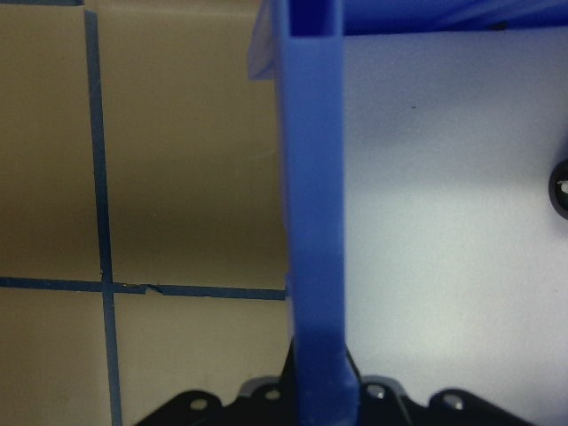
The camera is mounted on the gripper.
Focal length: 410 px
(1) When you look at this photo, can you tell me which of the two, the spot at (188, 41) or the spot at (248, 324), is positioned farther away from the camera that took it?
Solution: spot at (248, 324)
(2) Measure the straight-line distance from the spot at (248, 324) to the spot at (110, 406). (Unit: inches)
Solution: 6.4
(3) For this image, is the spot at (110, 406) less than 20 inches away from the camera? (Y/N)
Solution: Y
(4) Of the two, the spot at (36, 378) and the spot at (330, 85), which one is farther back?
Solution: spot at (36, 378)
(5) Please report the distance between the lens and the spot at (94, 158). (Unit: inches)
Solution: 13.6
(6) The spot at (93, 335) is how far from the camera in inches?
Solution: 15.1
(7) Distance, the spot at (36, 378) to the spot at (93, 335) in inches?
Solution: 3.0
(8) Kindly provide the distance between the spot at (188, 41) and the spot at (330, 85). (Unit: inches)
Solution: 10.6
